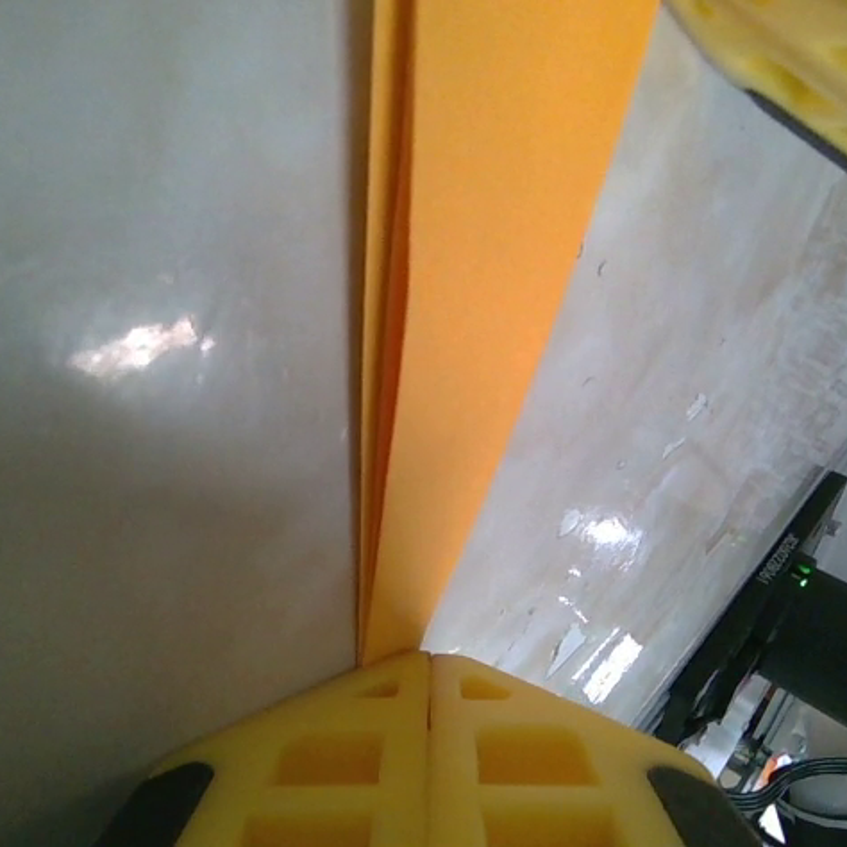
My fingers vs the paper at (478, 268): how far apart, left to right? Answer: 0.5 centimeters to the right.
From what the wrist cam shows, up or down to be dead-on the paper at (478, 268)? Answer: Up.
